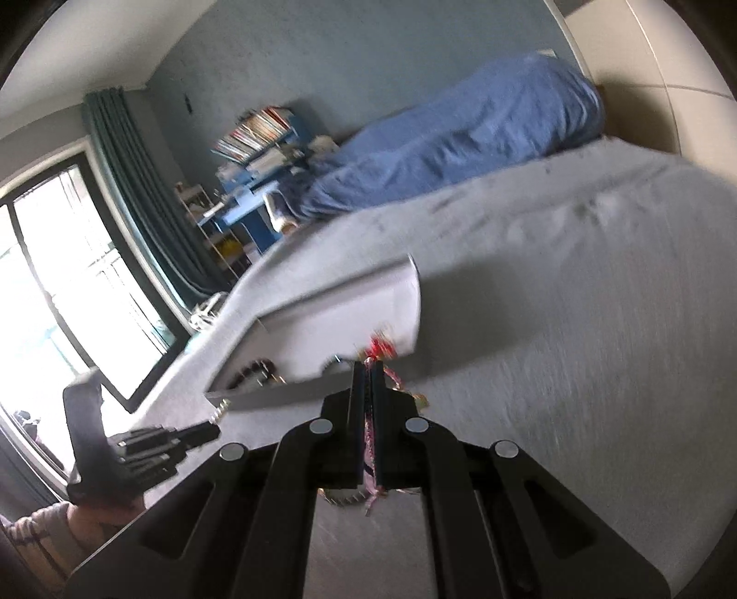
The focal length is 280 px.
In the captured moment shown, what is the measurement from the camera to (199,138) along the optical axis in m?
1.762

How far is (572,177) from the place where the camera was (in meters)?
0.441

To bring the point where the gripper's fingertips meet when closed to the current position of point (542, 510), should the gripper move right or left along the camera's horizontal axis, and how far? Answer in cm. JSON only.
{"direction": "right", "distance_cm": 4.3}

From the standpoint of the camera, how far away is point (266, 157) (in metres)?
1.252

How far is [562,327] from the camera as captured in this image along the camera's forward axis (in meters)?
0.200

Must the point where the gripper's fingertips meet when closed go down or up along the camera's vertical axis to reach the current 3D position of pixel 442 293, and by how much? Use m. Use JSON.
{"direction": "up", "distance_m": 0.047}

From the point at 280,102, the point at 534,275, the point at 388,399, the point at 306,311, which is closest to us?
the point at 388,399

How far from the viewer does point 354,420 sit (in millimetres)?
84

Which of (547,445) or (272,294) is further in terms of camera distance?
(272,294)

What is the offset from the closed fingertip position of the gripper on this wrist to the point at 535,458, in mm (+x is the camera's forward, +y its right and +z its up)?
(3, 104, -59)

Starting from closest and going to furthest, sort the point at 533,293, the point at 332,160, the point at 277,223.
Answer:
1. the point at 533,293
2. the point at 277,223
3. the point at 332,160

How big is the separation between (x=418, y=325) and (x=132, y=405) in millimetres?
2256

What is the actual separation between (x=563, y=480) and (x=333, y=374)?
20.1 centimetres

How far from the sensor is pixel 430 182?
89.0cm

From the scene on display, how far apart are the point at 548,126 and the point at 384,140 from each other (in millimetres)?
690

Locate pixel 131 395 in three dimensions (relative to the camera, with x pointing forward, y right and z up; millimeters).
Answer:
(1486, -1726, -687)

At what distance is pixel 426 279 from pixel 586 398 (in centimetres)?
27.0

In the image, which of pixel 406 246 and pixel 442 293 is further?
pixel 406 246

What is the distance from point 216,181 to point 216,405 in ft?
7.437

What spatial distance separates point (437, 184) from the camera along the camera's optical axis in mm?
881

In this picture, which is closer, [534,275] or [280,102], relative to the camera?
[534,275]

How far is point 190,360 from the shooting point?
53.5 cm

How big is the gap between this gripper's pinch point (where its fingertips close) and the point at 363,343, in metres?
0.194

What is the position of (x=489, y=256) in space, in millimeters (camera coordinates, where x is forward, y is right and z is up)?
(354, 167, 62)

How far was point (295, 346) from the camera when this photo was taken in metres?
0.392

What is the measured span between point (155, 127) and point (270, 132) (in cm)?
138.7

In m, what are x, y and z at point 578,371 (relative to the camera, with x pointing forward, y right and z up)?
(0.161, 0.157, -0.050)
